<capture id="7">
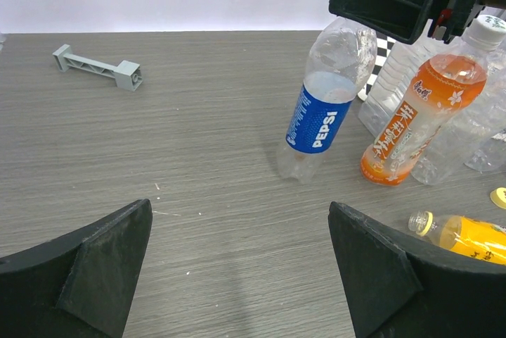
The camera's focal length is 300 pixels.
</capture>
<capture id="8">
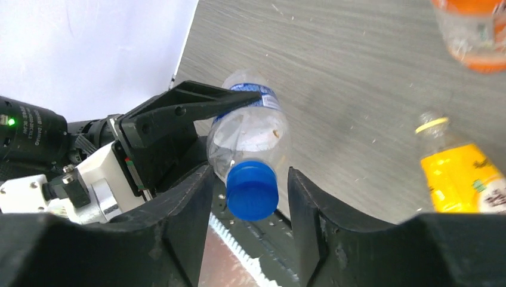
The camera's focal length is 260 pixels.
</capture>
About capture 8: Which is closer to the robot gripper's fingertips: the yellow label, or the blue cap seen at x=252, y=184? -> the blue cap
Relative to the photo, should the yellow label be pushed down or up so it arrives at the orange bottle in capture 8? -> up
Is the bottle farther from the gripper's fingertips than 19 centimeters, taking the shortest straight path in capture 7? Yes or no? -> yes
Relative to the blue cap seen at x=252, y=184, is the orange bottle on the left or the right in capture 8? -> right
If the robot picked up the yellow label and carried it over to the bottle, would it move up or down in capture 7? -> up
